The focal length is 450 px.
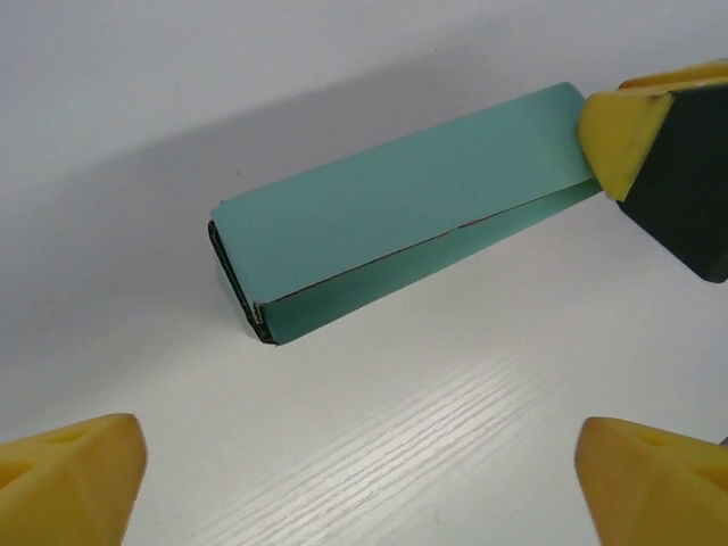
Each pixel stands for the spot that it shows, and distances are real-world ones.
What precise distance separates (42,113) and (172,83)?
61mm

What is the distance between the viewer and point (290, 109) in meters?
0.247

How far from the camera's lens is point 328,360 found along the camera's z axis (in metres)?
0.238

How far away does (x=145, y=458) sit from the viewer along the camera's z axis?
0.316ft

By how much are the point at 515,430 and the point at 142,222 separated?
0.239 metres

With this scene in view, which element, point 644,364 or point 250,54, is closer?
point 250,54

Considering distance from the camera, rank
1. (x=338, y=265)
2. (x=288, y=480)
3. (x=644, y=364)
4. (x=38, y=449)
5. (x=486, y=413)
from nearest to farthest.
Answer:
1. (x=38, y=449)
2. (x=338, y=265)
3. (x=288, y=480)
4. (x=486, y=413)
5. (x=644, y=364)

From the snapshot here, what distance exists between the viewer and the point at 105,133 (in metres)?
0.217

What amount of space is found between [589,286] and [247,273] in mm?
248

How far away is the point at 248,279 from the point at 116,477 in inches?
2.48

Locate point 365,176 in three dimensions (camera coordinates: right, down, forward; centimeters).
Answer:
(0.2, -3.1, 14.6)

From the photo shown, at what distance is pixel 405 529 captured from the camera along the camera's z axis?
9.47 inches

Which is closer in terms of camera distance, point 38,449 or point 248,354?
point 38,449

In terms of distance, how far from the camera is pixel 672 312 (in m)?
0.316

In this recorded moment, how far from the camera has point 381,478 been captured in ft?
0.786

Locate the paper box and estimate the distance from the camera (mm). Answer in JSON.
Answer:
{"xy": [399, 222], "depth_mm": 144}

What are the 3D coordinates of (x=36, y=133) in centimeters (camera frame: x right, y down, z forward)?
(-15.2, -6.6, 20.8)

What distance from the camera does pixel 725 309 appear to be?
333mm
